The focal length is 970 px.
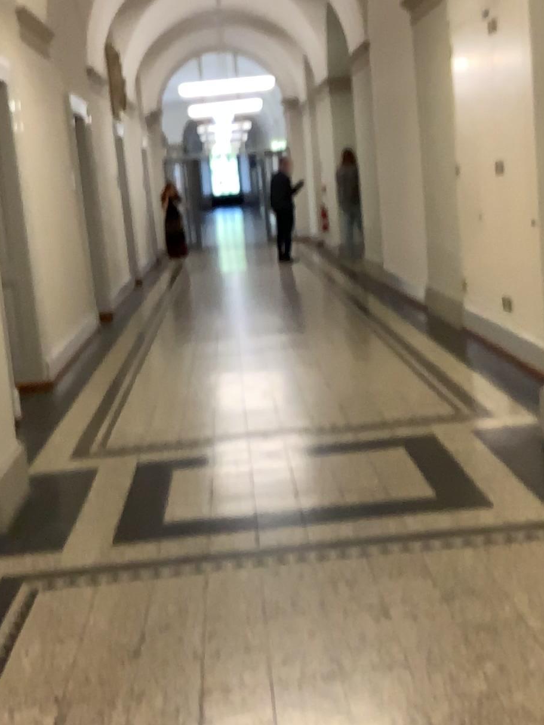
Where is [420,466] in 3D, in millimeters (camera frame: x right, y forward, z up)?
(715, 4682, -500)

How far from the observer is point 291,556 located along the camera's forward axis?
3751 millimetres

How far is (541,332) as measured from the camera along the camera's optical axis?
4.94m

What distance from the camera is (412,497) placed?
4.29m

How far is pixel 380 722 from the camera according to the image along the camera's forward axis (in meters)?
2.59

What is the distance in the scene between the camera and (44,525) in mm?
4340

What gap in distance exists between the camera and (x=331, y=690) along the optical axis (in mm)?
2767

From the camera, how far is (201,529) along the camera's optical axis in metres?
4.09

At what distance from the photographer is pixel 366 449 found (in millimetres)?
4950

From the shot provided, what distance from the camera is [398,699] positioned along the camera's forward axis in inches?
106

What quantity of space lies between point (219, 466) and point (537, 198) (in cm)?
203

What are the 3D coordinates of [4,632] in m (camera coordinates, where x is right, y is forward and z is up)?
(-0.90, 3.30, -0.90)

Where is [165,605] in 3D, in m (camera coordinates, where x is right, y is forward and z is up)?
(-0.37, 3.42, -0.84)
